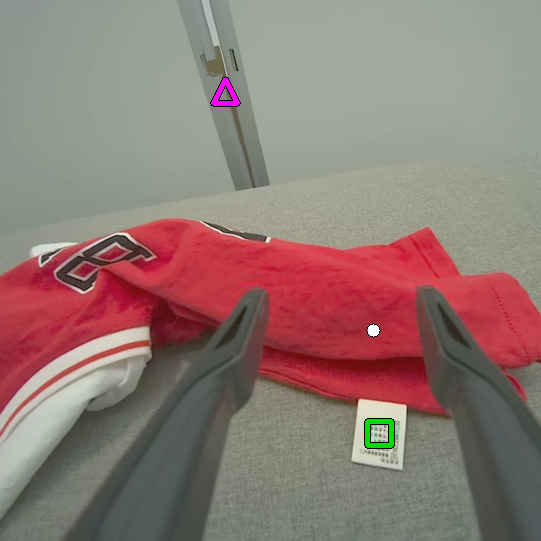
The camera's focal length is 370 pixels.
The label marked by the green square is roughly 25 millimeters across.
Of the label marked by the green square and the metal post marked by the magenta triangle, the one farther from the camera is the metal post.
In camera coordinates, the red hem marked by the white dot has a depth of 200 millimeters.
